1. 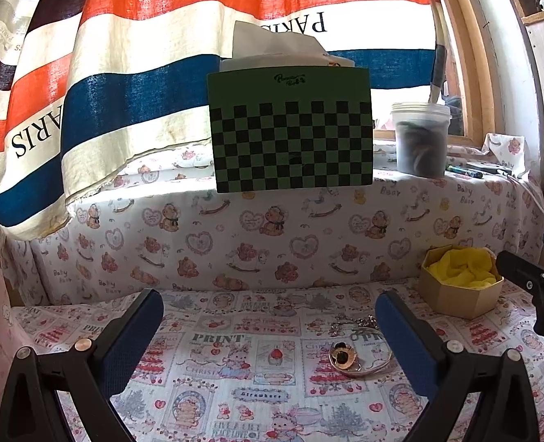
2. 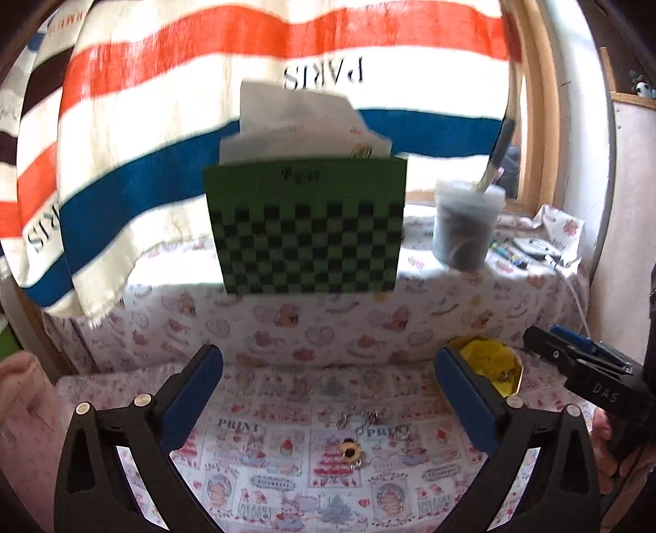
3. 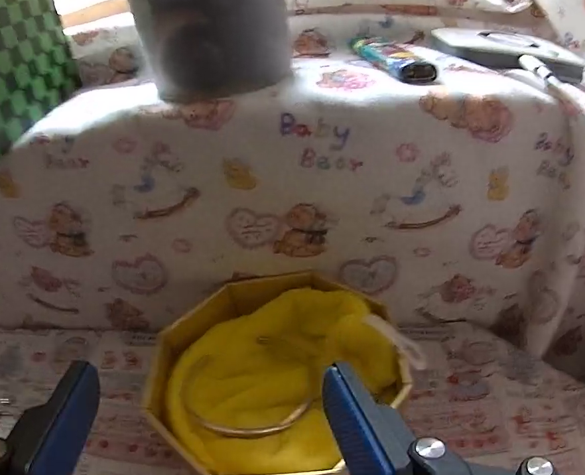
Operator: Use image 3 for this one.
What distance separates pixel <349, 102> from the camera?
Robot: About 16.9 cm.
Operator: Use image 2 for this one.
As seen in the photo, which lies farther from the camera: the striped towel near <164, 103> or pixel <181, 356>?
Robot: Pixel <181, 356>.
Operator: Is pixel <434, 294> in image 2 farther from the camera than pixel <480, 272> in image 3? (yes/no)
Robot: Yes.
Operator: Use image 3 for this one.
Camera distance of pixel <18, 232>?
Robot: About 20.2 cm.
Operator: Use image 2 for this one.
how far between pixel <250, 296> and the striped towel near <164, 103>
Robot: About 22.7 cm.
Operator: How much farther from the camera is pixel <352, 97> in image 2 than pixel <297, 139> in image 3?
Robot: 6.5 cm.
